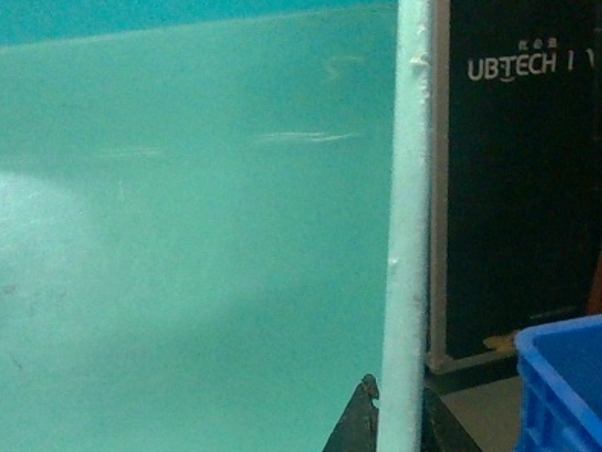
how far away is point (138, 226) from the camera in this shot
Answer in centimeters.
around 18.8 cm
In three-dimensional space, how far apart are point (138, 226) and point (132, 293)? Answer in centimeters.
around 2.0 cm
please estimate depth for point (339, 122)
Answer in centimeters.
around 18.3 cm
